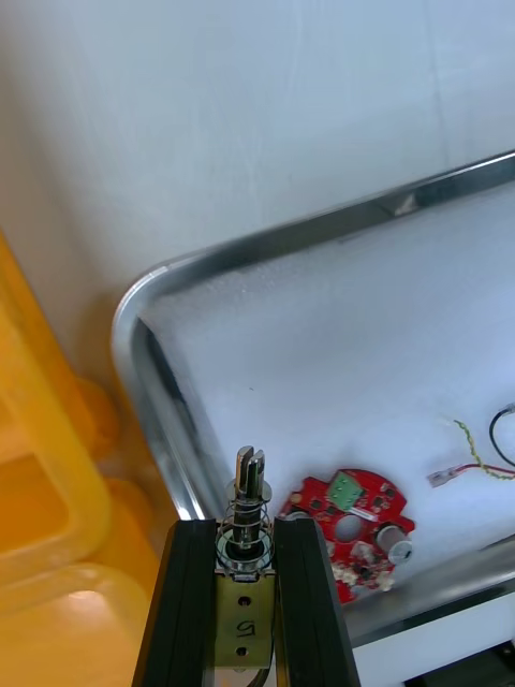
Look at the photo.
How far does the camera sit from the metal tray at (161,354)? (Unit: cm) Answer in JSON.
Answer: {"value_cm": 19.7}
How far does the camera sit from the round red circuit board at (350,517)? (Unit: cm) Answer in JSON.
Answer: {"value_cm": 25.2}
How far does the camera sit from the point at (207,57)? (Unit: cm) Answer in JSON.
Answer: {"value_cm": 17.7}
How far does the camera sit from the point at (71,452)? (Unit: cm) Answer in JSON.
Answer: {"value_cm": 14.8}
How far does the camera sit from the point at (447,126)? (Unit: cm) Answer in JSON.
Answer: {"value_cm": 19.9}
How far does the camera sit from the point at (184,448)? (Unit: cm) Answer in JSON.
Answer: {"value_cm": 21.0}
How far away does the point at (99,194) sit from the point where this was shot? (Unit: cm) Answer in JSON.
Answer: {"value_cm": 18.7}
